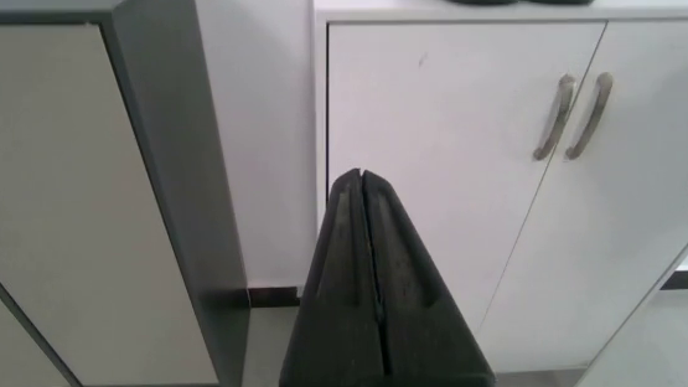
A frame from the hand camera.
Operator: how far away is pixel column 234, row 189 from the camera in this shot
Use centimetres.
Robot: 77 centimetres.
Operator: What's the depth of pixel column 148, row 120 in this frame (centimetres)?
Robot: 39 centimetres.
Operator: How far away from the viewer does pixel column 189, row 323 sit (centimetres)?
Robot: 59 centimetres.
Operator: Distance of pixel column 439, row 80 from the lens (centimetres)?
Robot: 38 centimetres.
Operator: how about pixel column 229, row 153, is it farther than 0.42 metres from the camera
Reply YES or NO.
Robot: YES.
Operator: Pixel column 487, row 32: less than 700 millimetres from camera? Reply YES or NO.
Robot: YES.
